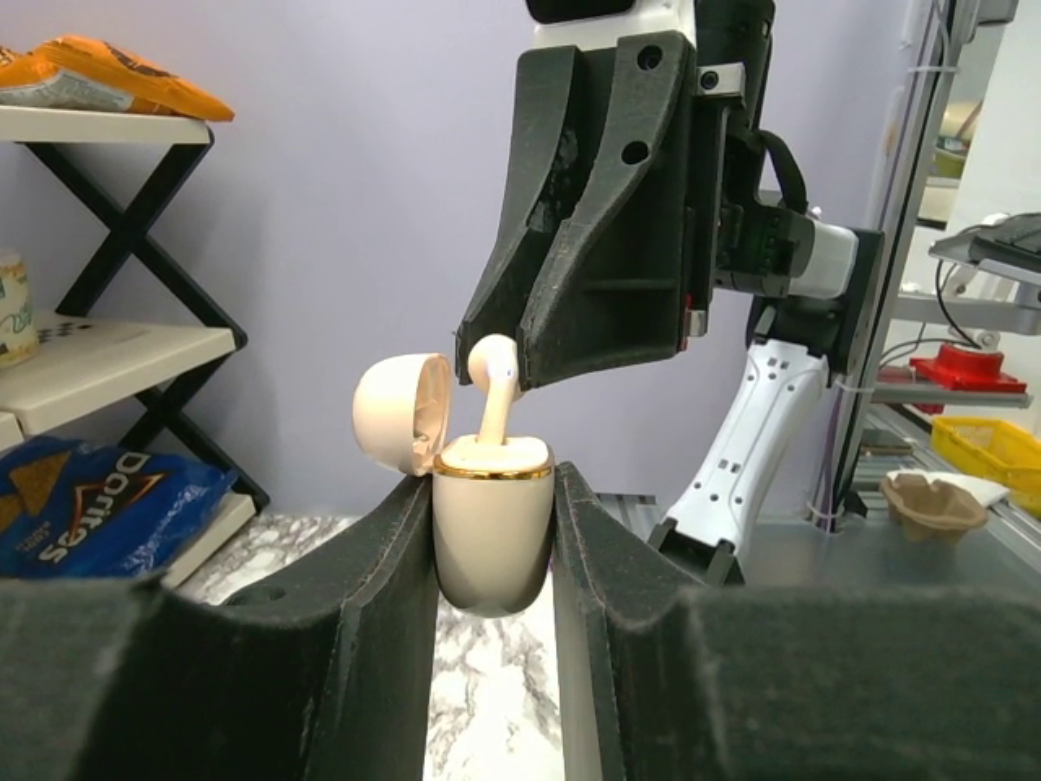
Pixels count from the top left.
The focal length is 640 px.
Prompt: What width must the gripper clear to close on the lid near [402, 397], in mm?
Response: 20 mm

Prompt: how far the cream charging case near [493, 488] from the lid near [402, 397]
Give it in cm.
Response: 2.4 cm

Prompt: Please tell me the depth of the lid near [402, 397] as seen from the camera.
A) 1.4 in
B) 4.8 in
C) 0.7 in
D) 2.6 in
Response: B

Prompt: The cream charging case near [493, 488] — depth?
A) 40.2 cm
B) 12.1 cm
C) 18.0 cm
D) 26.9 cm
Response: B

